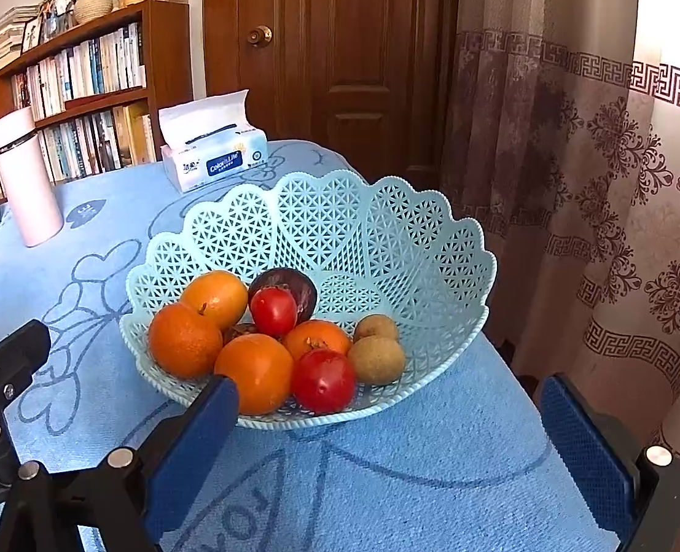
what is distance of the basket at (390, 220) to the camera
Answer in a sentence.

The distance between the lens and the basket at (390, 220) is 27.7 cm.

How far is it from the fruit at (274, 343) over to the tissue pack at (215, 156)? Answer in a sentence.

Going straight from the fruit at (274, 343) to the tissue pack at (215, 156) covers 34.0 cm.

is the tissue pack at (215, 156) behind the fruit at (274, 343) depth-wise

yes

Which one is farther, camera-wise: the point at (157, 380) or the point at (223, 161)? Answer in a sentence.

Comparing the point at (223, 161) and the point at (157, 380), the more distant object is the point at (223, 161).

